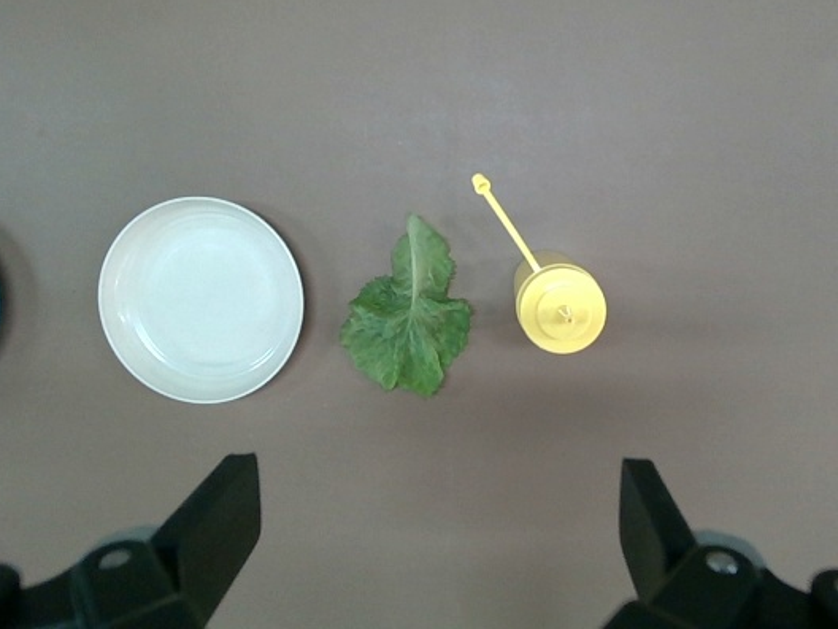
Of the two ends of the x-interval covering the yellow squeeze bottle located at column 559, row 307 and the green lettuce leaf located at column 405, row 321, which, left or right, is set by the yellow squeeze bottle located at column 559, row 307? Answer: right
To list the green lettuce leaf located at column 405, row 321 ahead of the yellow squeeze bottle located at column 559, row 307 when naming things across the image from one edge to the other, which edge, left or right, do you begin at? Answer: left
